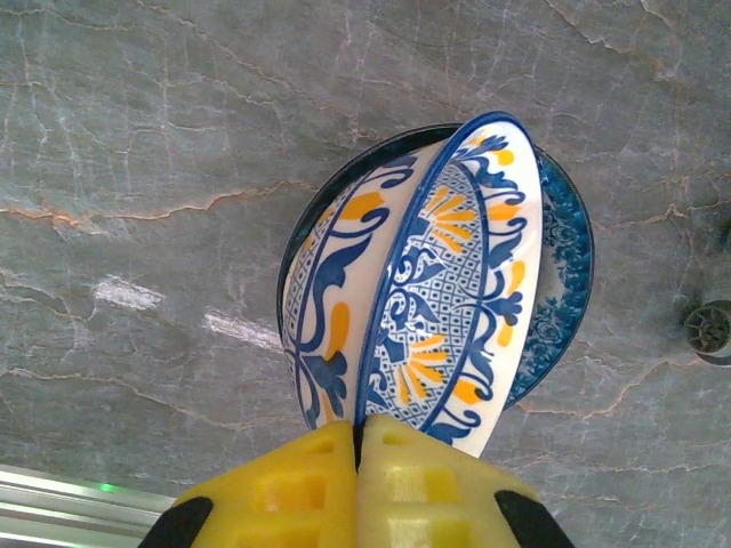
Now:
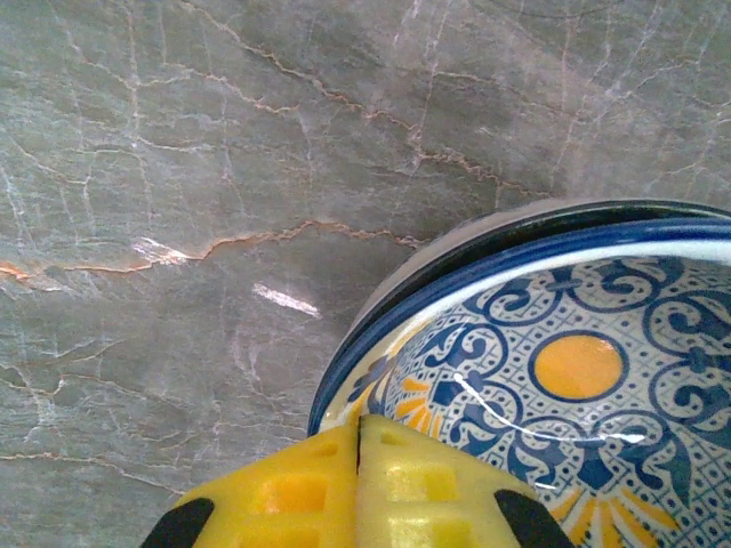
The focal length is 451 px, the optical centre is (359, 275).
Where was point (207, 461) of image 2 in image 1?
[204, 381]
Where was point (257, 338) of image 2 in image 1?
[245, 272]
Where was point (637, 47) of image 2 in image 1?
[493, 65]
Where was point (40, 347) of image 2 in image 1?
[81, 280]
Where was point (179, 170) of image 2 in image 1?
[193, 144]
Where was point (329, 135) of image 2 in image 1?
[295, 120]
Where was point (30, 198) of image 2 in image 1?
[86, 163]
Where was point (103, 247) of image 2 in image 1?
[135, 200]
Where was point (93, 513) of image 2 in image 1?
[109, 431]
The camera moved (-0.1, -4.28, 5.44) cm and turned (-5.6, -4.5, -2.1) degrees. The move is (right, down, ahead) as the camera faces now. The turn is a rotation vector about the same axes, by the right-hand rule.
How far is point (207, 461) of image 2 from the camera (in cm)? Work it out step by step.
Match in image 1: (204, 381)
Lens distortion: small
With the camera's turn undone = (204, 381) rotated by (5.6, 4.5, 2.1) degrees = (242, 329)
Shift in y = 329 − 461 = -132 px
Pixels from centre = 329 − 275 = 54 px
Depth = (focal length × move down − pixels from centre × move ahead) / shift = (451 × (-4.28) − 54 × 5.44) / (-132) = (-1930.28 − 293.76) / (-132) = -2224.04 / (-132) = 16.8 cm
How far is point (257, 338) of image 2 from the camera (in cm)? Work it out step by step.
Match in image 1: (245, 272)
Lens distortion: small
With the camera's turn undone = (245, 272) rotated by (5.6, 4.5, 2.1) degrees = (282, 225)
Shift in y = 225 − 338 = -113 px
Pixels from centre = 225 − 275 = -50 px
Depth = (focal length × move down − pixels from centre × move ahead) / shift = (451 × (-4.28) − (-50) × 5.44) / (-113) = (-1930.28 − (-272)) / (-113) = -1658.28 / (-113) = 14.7 cm
